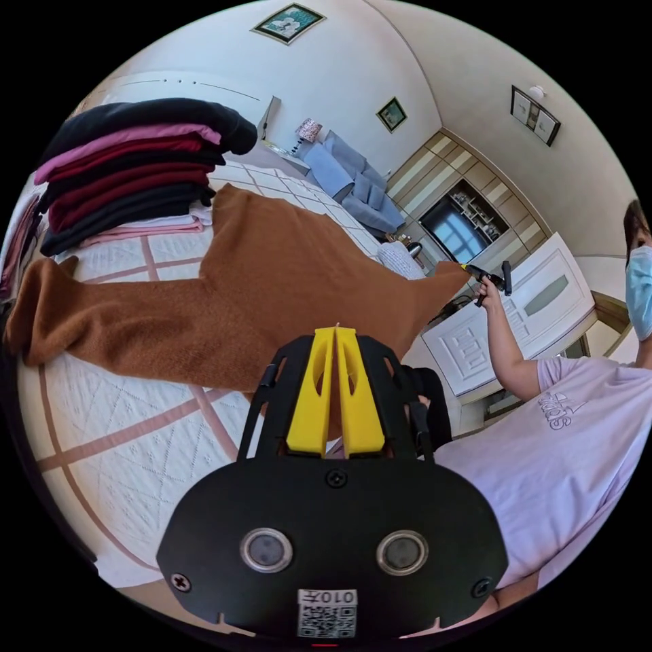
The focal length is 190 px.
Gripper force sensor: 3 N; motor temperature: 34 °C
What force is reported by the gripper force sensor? The gripper force sensor reports a force of 3 N.
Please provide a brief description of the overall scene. The photograph shows a room in which a brown garment is spread out on a bed beside a stack of folded clothing. A person in a face mask and a pale purple T-shirt stands at the right, holding a dark device toward the garment. A blue sofa, a television and framed pictures are visible in the background, while a black gripper with yellow fingers occupies the foreground.
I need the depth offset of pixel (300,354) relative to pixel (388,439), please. 3.8 centimetres
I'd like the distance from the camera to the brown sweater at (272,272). 34.7 centimetres
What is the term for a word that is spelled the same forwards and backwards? Such a word is called a palindrome.
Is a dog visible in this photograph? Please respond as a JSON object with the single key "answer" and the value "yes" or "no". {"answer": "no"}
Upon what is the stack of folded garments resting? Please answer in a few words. On the bed.
